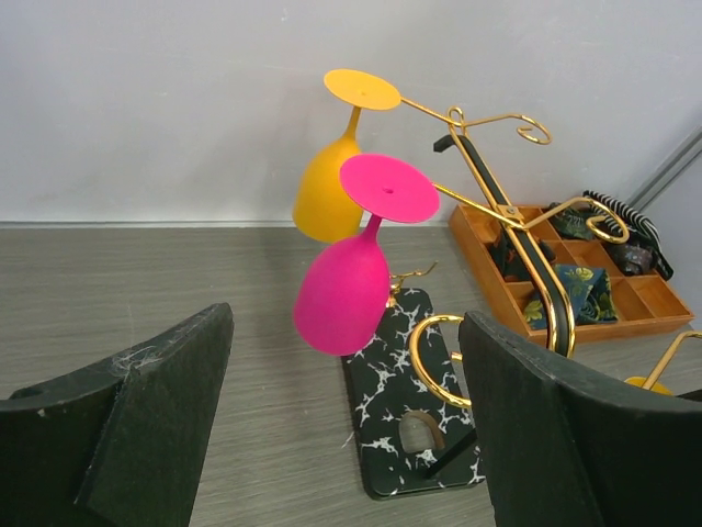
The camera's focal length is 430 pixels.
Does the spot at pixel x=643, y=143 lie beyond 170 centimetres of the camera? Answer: No.
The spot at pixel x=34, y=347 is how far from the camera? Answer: Roughly 45.7 centimetres.
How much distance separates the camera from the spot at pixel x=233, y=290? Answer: Roughly 56.7 centimetres.
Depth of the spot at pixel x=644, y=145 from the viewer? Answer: Roughly 77.3 centimetres.
